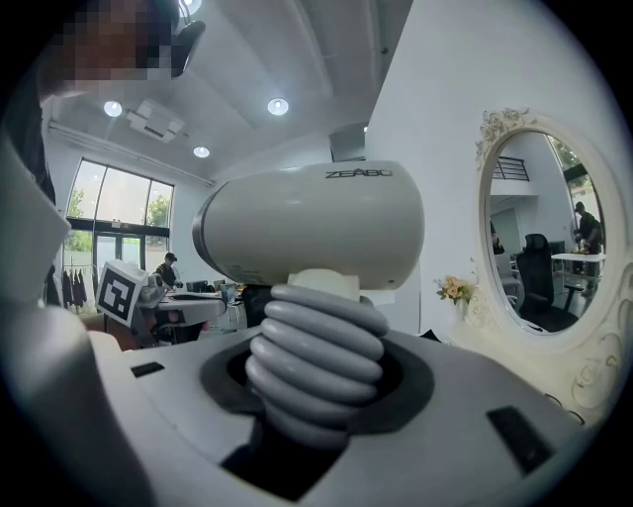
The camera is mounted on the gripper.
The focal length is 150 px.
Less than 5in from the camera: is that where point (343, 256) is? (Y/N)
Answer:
Y.
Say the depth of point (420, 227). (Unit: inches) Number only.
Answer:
3
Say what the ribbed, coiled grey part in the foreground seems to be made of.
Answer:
It seems to be made of smooth plastic or rubber.
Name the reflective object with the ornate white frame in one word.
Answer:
Mirror
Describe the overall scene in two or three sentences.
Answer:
A pale, rounded hair dryer-like device with a coiled grey cord sits upright in the foreground, in a bright room with white walls and round ceiling lights. An ornate oval mirror stands on the right beside some flowers, and large windows are on the left. A few people are around the room, including one close to the camera at the upper left whose face is pixelated.
